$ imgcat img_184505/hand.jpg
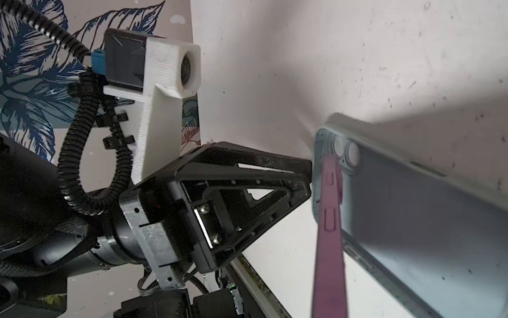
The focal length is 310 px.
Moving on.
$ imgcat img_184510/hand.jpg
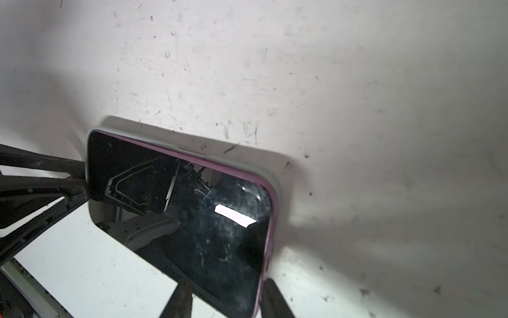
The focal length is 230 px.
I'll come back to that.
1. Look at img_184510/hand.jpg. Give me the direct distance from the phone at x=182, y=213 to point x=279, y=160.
61 mm
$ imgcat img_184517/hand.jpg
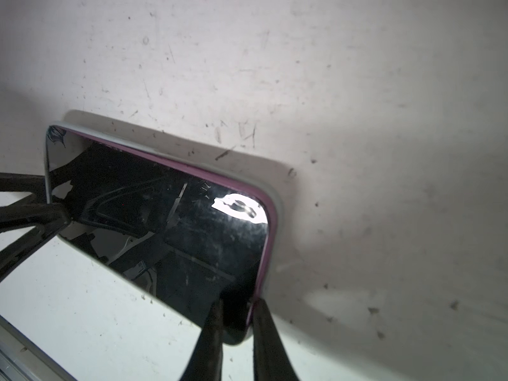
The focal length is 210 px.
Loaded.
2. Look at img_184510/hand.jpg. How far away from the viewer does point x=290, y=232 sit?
118 mm
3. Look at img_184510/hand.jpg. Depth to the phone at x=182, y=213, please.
128 mm
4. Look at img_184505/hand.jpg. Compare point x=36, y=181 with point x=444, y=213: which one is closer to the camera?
point x=444, y=213
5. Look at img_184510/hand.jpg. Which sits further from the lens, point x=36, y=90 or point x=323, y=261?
point x=36, y=90
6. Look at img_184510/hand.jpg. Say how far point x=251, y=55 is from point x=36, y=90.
222 mm
